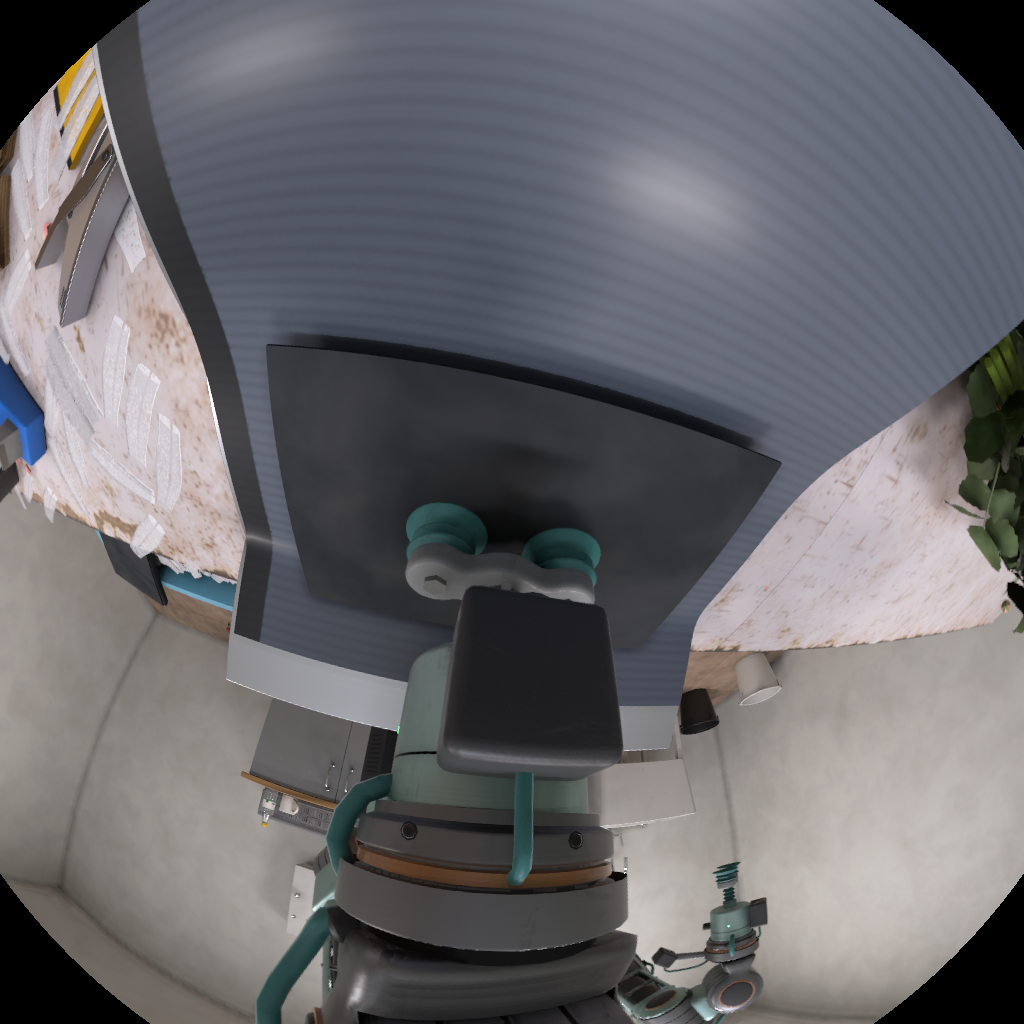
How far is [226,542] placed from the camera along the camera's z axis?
21.6 cm

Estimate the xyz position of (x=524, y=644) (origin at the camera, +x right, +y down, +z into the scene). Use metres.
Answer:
(0.002, 0.025, 0.067)

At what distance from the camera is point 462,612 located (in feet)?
0.233

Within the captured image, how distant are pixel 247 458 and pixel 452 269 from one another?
5.47 inches

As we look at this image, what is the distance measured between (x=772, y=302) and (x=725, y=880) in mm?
542

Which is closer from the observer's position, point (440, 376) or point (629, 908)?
point (440, 376)

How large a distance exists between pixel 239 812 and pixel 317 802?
913 mm

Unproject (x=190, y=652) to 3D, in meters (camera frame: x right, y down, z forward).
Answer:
(-2.382, 1.041, 1.945)

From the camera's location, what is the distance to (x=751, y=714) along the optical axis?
2.010m

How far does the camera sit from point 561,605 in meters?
0.076

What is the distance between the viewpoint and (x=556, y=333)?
0.106 m

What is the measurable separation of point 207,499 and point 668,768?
7.279ft

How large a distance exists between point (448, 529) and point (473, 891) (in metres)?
0.112

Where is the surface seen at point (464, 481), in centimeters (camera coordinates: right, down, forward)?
(-1.7, -1.1, 13.2)

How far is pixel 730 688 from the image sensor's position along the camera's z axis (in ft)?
7.279

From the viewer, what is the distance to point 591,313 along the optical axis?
0.317 ft

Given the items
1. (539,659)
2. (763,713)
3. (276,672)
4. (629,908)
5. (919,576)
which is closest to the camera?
(539,659)

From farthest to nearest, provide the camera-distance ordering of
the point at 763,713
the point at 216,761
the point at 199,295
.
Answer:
the point at 763,713 > the point at 216,761 > the point at 199,295

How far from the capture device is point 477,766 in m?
0.055

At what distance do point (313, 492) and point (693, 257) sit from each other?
0.151 meters

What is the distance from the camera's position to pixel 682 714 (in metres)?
2.113

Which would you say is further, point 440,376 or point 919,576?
point 919,576

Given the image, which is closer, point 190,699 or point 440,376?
point 440,376
